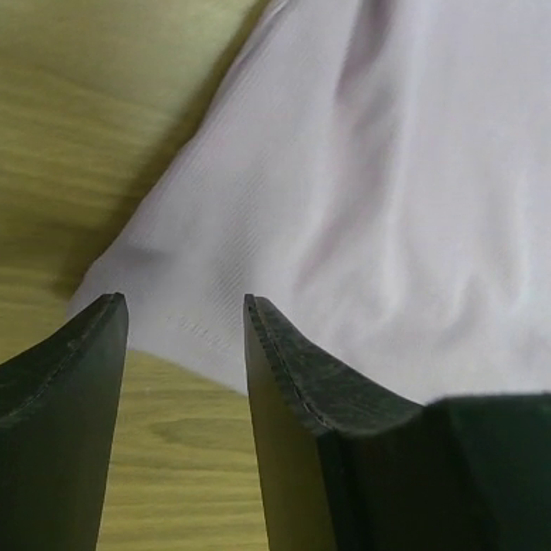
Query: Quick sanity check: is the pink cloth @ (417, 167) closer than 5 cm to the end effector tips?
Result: nope
